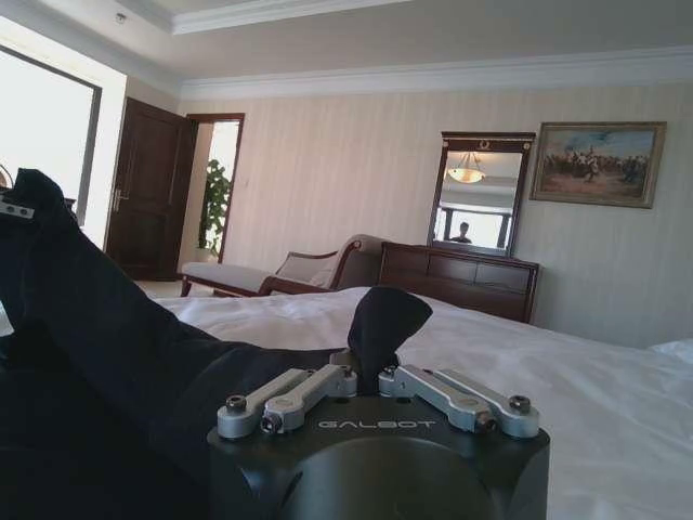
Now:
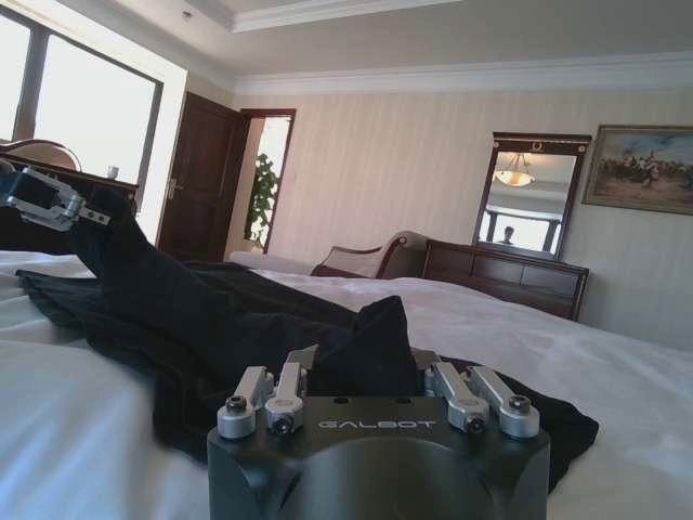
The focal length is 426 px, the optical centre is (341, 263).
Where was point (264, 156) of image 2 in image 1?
[215, 162]
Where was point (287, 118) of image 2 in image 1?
[236, 122]
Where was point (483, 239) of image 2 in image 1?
[439, 237]
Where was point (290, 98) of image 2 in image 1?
[238, 101]
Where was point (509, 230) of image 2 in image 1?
[464, 225]
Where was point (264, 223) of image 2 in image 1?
[219, 231]
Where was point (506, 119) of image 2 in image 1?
[453, 119]
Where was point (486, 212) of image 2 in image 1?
[441, 210]
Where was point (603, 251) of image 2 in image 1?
[552, 245]
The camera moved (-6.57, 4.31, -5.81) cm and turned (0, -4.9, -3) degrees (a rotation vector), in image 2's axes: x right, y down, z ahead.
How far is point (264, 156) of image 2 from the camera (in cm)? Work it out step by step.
In image 1: (215, 162)
Lens distortion: small
With the camera's turn undone = (215, 162) rotated by (0, 4.9, 3) degrees = (259, 159)
Parallax in x = 259 - 264 = -5 px, too small to triangulate
Depth by eye ≈ 540.0 cm
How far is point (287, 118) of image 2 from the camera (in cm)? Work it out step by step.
In image 1: (236, 122)
Lens distortion: small
With the camera's turn undone = (236, 122) rotated by (0, 4.9, 3) degrees = (281, 120)
Parallax in x = 281 - 287 = -6 px, too small to triangulate
Depth by eye ≈ 500.5 cm
